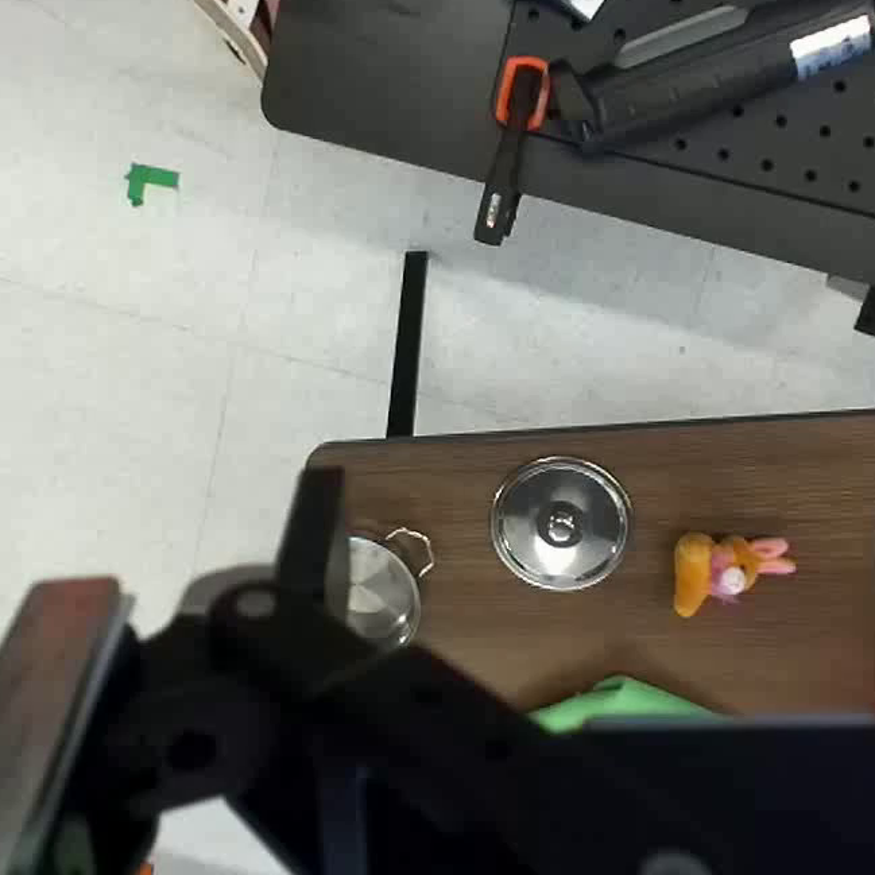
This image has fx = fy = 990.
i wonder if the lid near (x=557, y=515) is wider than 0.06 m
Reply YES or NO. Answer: YES.
